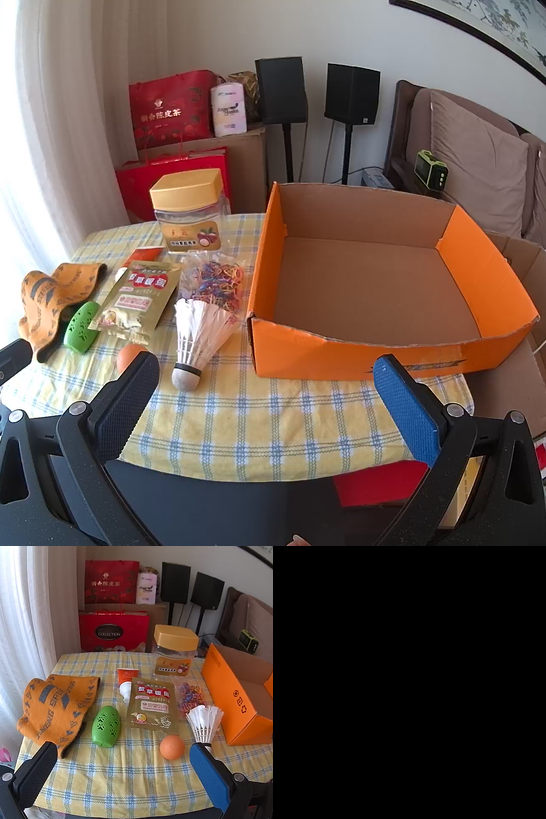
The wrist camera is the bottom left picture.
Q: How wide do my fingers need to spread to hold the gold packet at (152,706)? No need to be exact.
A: approx. 86 millimetres
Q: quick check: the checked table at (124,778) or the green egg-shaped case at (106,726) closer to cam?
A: the checked table
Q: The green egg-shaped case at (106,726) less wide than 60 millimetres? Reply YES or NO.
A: YES
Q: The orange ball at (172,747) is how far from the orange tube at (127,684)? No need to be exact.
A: approx. 152 millimetres
